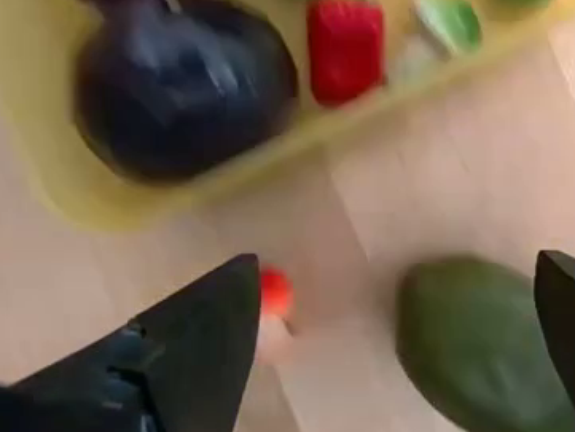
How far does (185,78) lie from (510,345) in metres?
0.120

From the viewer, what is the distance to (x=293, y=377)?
20.0cm

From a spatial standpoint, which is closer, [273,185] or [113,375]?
[113,375]

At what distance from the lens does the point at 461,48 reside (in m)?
0.171

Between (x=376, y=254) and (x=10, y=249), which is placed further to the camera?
(x=10, y=249)

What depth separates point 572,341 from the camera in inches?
3.38

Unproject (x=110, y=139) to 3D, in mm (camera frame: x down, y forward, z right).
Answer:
(-22, 154, -50)

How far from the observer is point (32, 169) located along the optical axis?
0.216 m

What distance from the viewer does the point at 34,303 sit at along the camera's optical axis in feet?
0.709

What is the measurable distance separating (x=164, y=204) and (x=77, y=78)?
6.4 centimetres

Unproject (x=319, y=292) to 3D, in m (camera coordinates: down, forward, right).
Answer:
(0.029, 0.198, 0.013)

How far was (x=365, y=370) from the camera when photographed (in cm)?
19.6

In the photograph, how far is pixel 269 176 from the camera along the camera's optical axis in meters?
0.201

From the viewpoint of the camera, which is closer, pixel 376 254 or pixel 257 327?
pixel 257 327

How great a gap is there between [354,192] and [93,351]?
138mm

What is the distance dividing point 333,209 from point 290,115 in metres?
0.050

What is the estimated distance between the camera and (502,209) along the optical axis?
0.187 m
